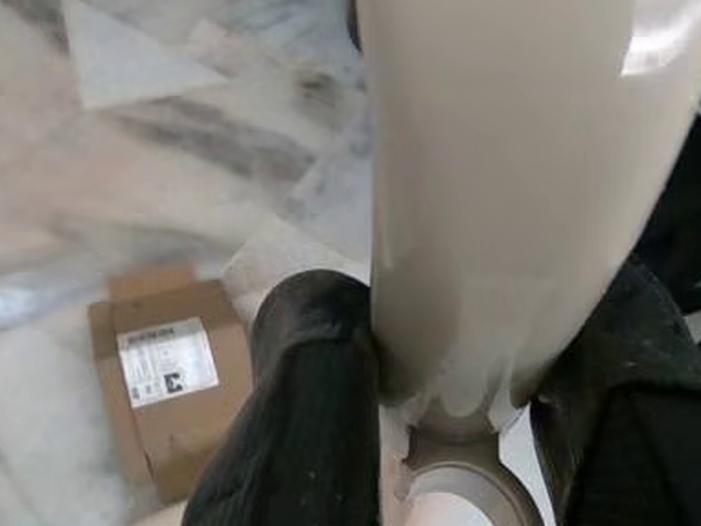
Which has the larger depth value, pixel (124, 370) or pixel (50, 140)? Tell me briefly.

pixel (50, 140)

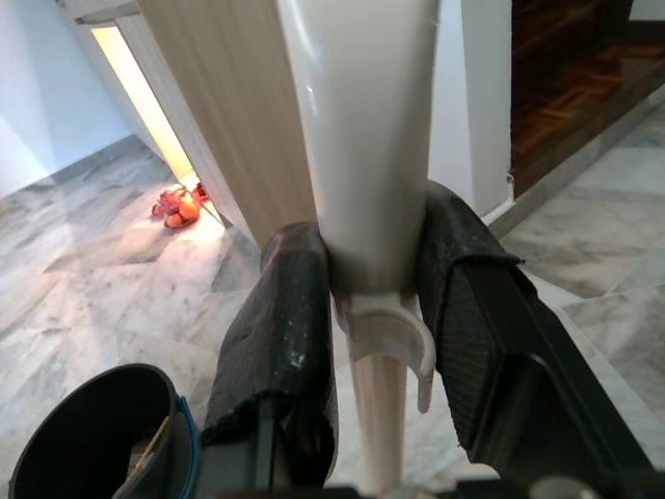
Which has the larger depth value, pixel (327, 92) or pixel (124, 395)? Tell me briefly.

pixel (124, 395)

